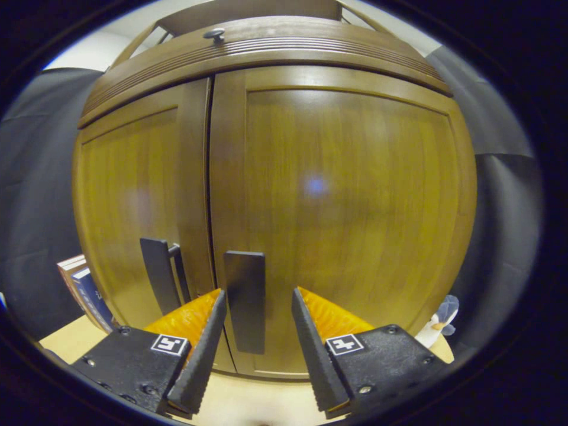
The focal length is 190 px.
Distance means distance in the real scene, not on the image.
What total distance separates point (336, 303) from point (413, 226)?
11.7cm

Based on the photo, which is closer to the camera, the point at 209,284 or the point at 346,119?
the point at 346,119

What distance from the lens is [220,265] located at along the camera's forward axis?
0.551 ft

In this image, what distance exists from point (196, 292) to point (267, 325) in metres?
0.09

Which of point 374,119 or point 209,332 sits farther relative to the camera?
point 374,119

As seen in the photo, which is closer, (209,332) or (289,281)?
(209,332)

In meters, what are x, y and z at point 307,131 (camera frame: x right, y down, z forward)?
(0.021, -0.075, 0.141)

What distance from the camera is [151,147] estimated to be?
0.478ft

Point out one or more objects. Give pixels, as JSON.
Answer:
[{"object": "small soft toy", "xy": [437, 323]}]

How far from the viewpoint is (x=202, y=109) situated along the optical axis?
0.14 metres

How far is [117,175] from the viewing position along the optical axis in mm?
153

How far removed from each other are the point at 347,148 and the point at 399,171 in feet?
0.18

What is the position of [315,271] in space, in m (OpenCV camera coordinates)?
(0.030, 0.061, 0.165)

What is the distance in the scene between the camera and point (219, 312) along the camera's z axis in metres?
0.11

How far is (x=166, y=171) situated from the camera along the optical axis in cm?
15.1

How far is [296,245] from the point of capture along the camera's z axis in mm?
161

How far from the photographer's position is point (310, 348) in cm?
7.5

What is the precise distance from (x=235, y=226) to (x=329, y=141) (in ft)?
0.38
